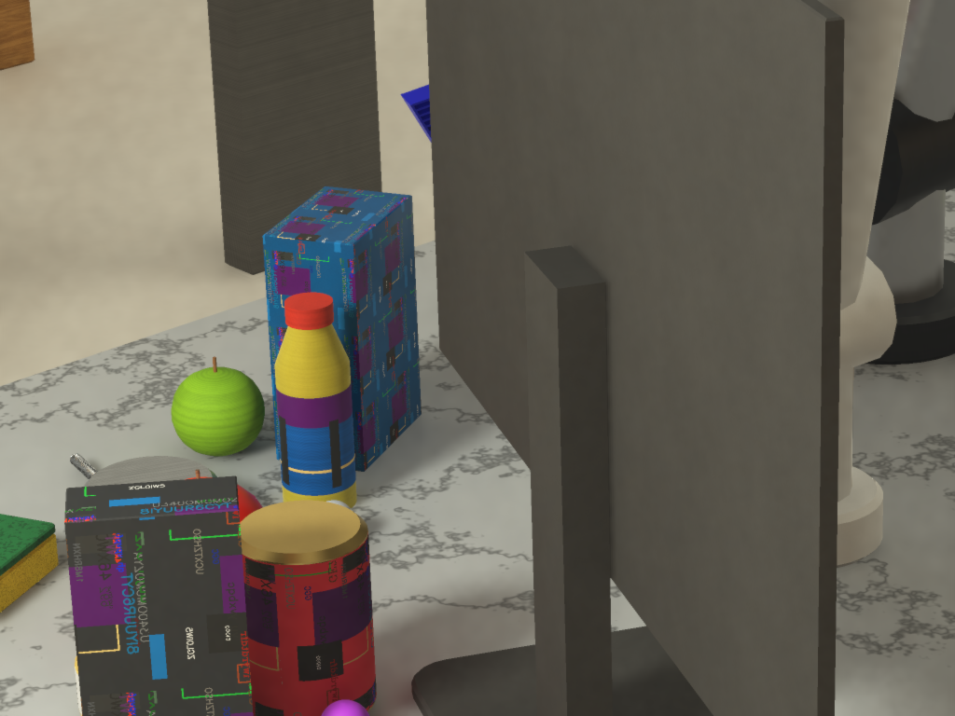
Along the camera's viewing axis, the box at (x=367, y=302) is 1.98 metres out.
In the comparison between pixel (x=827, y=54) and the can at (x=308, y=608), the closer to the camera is pixel (x=827, y=54).
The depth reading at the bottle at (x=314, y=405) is 1.92 metres.
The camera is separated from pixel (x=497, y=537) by 1.92 metres.
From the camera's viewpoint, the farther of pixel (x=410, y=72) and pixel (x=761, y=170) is pixel (x=410, y=72).
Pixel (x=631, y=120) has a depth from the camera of 1.47 metres.
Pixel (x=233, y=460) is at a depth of 2.04 metres.
